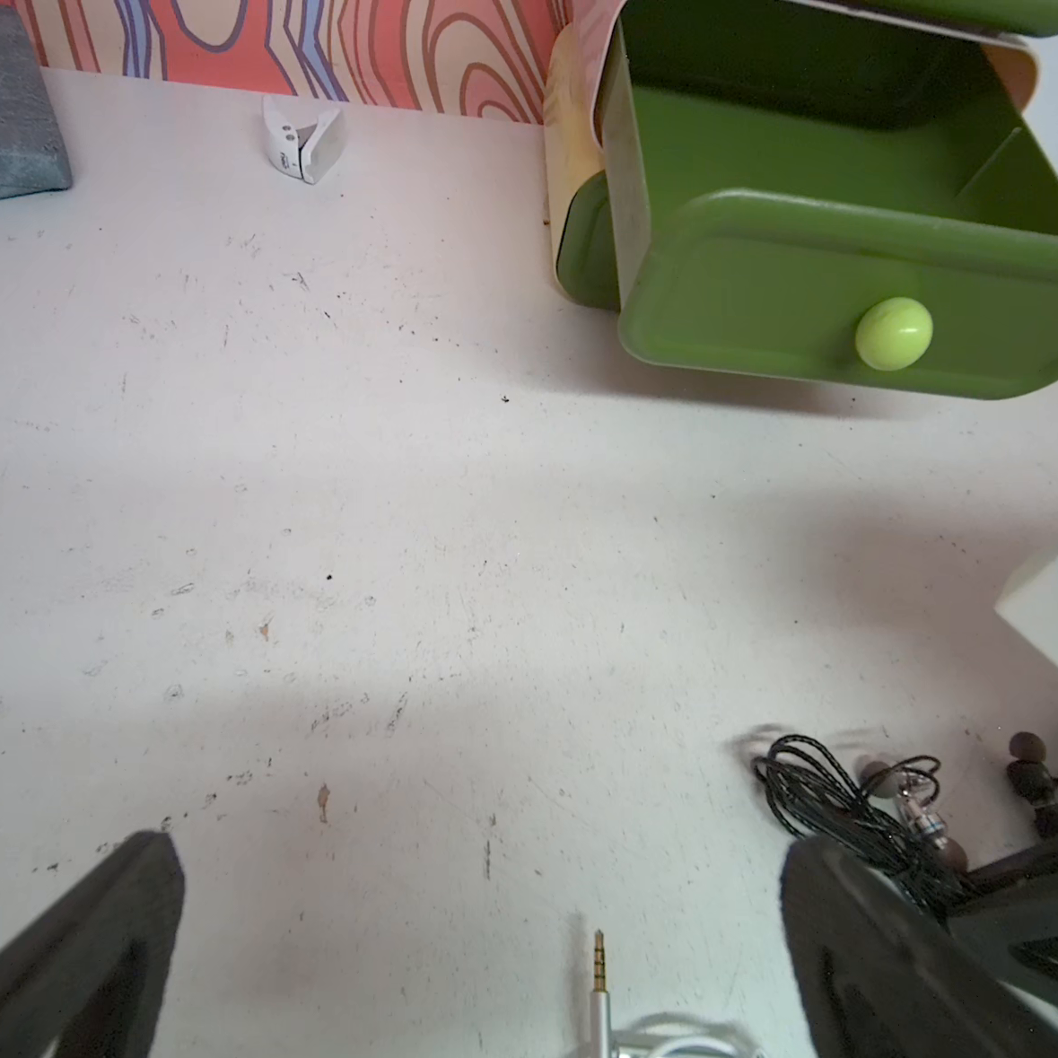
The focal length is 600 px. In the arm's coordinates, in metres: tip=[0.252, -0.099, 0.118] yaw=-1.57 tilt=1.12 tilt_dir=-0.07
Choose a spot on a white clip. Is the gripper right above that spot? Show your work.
White clip: at (303, 151)
Where the gripper would land: (438, 937)
Error right in the image ≈ -0.110 m
Error up in the image ≈ 0.383 m
Image right, in the arm's axes = (cos(yaw), sin(yaw)) = (cos(-1.57), sin(-1.57)) = (0.001, -1.000)
Image up, in the arm's axes = (-sin(yaw), cos(yaw)) = (1.000, 0.001)
Move = error right × image right + error up × image up = -0.110 × (0.001, -1.000) + 0.383 × (1.000, 0.001) = (0.383, 0.110) m
Goal = tip + move = (0.252, -0.099) + (0.383, 0.110) = (0.635, 0.011) m
Distance to move = √(0.383² + 0.110²) = 0.398 m
Lined up (within 0.02 m)? 0.398 ≥ 0.02, so no
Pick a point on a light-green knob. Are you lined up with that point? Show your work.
Light-green knob: at (896, 330)
Where the gripper would land: (438, 937)
Error right in the image ≈ 0.145 m
Error up in the image ≈ 0.165 m
Image right, in the arm's axes = (cos(yaw), sin(yaw)) = (cos(-1.57), sin(-1.57)) = (0.001, -1.000)
Image up, in the arm's axes = (-sin(yaw), cos(yaw)) = (1.000, 0.001)
Move = error right × image right + error up × image up = 0.145 × (0.001, -1.000) + 0.165 × (1.000, 0.001) = (0.165, -0.145) m
Goal = tip + move = (0.252, -0.099) + (0.165, -0.145) = (0.417, -0.244) m
Distance to move = √(0.165² + (-0.145)²) = 0.220 m
Lined up (within 0.02 m)? 0.220 ≥ 0.02, so no
